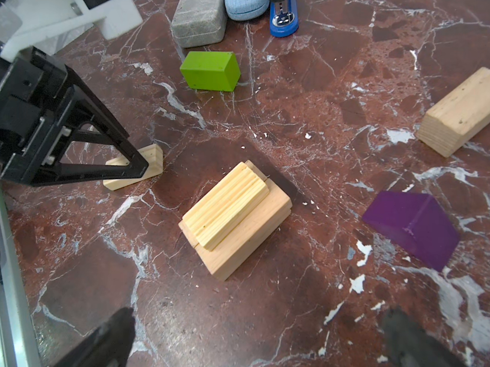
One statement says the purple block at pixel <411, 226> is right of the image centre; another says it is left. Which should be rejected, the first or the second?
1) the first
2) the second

2)

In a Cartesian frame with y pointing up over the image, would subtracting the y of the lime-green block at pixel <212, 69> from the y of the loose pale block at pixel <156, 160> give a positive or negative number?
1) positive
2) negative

2)

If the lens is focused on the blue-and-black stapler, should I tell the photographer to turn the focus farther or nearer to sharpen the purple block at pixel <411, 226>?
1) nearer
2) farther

1)

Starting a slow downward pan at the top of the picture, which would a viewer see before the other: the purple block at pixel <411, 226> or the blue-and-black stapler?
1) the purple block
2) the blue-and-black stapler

2)

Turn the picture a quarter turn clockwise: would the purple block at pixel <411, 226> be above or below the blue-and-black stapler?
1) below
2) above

1)

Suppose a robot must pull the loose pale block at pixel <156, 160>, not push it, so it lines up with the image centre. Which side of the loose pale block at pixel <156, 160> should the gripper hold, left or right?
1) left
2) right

2)

